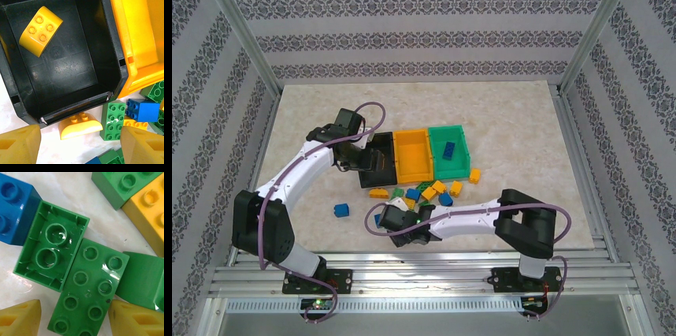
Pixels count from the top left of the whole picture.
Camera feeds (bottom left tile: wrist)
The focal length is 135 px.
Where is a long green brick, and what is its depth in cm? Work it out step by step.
Position in the image: (89, 288)
Edges: (65, 283), (110, 301)
Size in the image = √((110 − 65)² + (301 − 283)²) = 48 px
Actual size ≈ 2.9 cm
Distance = focal length × actual size ÷ size in the image = 135 × 2.9 ÷ 48 = 8.2 cm
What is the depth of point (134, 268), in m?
0.087
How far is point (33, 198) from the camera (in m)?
0.078
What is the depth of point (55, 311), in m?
0.082
